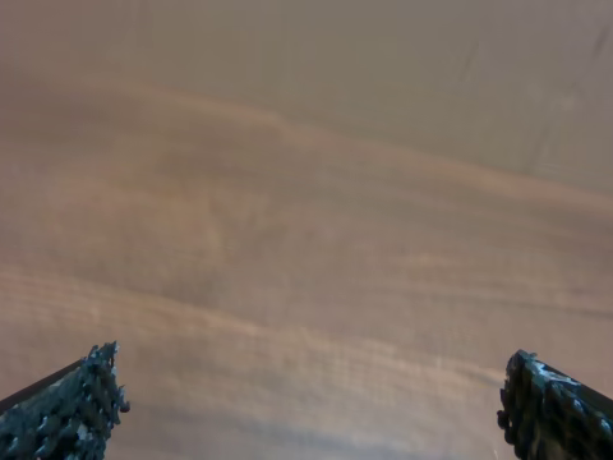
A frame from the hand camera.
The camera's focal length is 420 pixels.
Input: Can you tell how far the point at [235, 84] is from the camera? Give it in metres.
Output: 0.571 metres.
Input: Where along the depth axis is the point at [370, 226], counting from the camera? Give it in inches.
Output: 16.0 inches.
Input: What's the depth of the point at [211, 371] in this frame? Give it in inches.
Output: 9.9 inches.
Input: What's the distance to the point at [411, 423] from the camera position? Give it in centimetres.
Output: 24.7 centimetres.
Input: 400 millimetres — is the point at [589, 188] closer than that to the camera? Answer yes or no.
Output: No.
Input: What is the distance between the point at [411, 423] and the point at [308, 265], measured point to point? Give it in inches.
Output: 5.7 inches.
